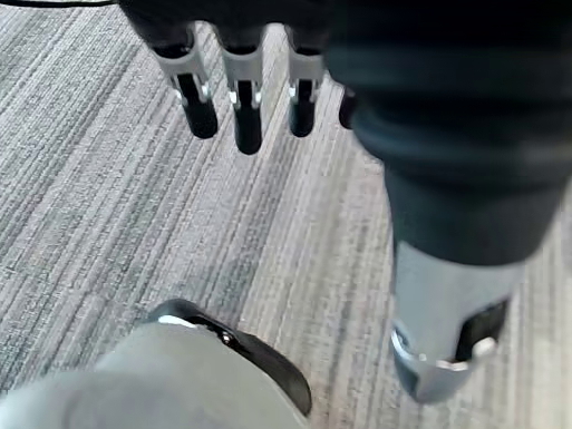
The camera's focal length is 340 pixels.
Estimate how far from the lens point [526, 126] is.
Maybe 47 millimeters.
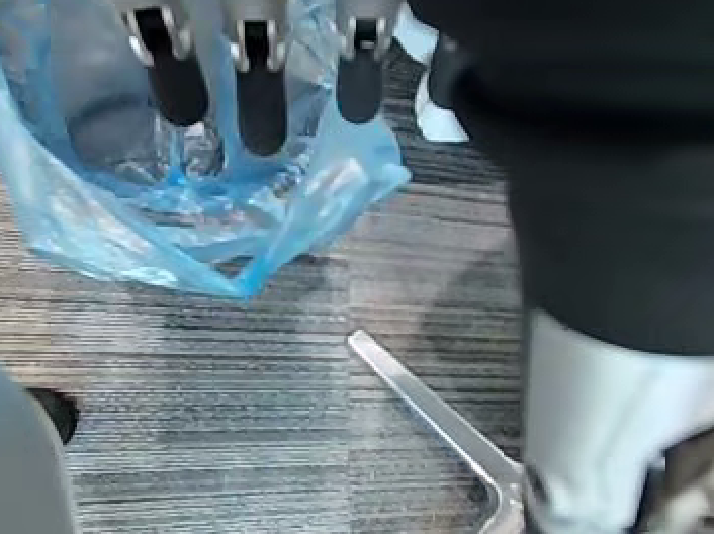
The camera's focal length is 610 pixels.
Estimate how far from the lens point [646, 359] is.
Maybe 63 millimeters.
